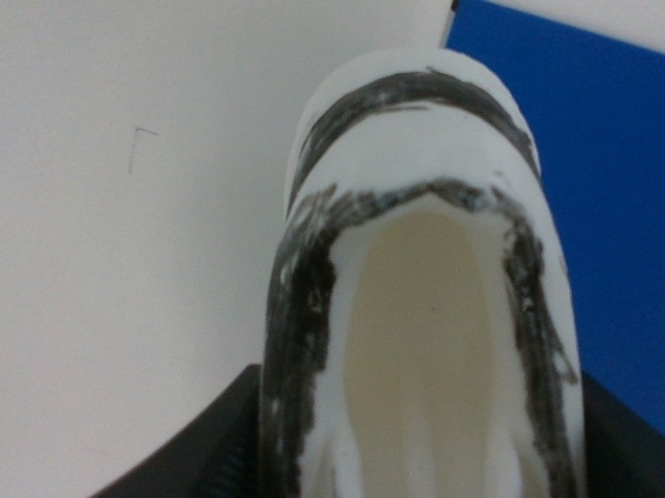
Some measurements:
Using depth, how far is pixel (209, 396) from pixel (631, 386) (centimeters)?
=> 12.5
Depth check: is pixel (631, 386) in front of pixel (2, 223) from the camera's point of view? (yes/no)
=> yes
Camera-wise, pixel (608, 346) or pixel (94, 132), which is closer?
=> pixel (608, 346)
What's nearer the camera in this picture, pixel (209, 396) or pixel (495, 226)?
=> pixel (495, 226)
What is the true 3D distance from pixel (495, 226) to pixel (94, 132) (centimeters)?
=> 14.0
